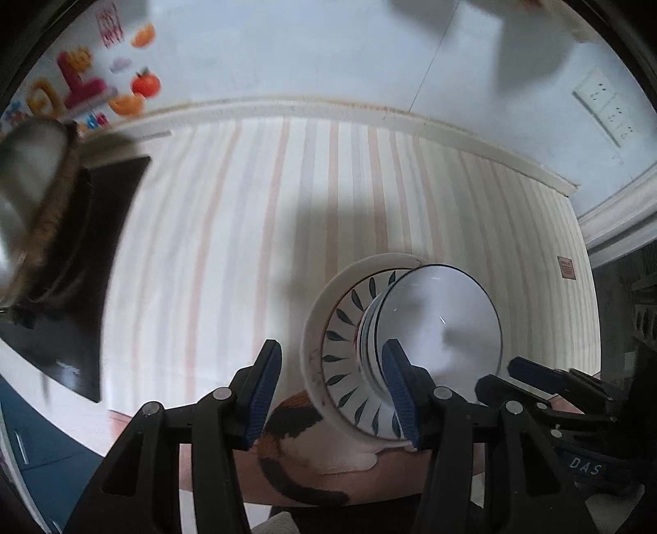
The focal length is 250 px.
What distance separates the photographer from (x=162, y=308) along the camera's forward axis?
25.3 centimetres

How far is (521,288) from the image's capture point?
1.047 ft

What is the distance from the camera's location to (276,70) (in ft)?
0.87

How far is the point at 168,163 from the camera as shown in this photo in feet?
1.02

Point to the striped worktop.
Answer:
[246,229]

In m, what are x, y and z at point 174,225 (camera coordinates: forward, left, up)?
(0.284, 0.207, 0.070)

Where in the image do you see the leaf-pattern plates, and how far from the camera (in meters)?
(328, 353), 0.224 meters

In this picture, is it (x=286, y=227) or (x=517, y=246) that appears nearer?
(x=286, y=227)

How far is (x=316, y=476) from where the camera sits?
21.9 cm

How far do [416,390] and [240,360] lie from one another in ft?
0.72

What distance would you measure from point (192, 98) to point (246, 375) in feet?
1.43

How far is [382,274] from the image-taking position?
0.819ft

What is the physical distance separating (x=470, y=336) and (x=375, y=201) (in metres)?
0.22

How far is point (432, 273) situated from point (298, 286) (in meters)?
0.15

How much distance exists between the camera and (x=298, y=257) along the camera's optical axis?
290 millimetres

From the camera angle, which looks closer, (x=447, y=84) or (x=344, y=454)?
(x=344, y=454)

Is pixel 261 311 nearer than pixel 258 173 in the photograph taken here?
Yes

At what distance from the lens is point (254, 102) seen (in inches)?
12.37

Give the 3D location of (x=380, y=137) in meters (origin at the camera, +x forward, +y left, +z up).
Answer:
(0.362, -0.082, 0.231)
